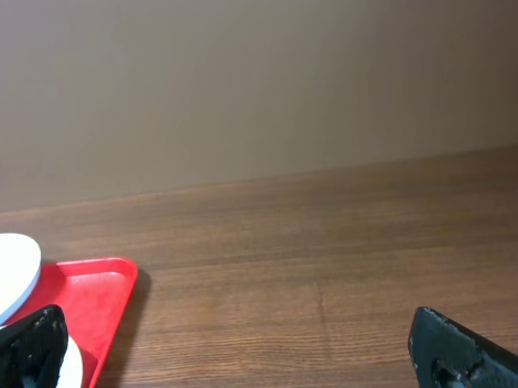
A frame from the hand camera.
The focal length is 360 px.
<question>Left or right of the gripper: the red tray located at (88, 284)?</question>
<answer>left</answer>
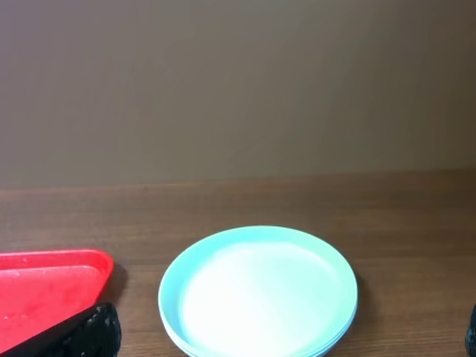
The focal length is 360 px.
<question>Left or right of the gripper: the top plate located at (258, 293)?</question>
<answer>left</answer>
